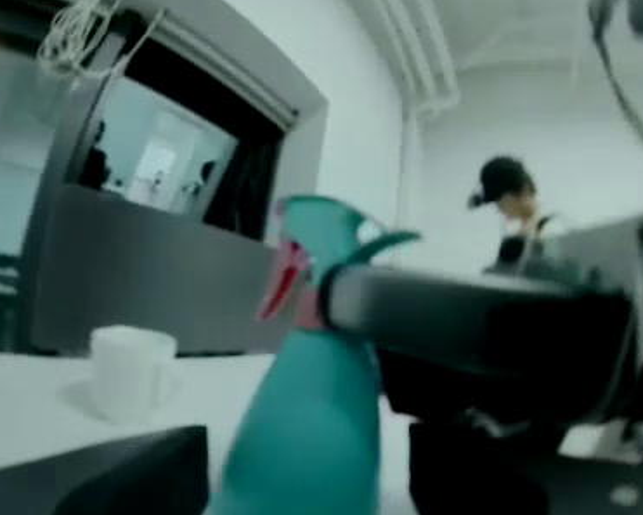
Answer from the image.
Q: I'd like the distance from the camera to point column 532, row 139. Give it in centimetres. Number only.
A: 172.0
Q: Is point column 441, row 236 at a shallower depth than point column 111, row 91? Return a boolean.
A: false
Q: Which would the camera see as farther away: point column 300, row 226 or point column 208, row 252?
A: point column 208, row 252
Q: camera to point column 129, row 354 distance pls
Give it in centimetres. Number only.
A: 17.8
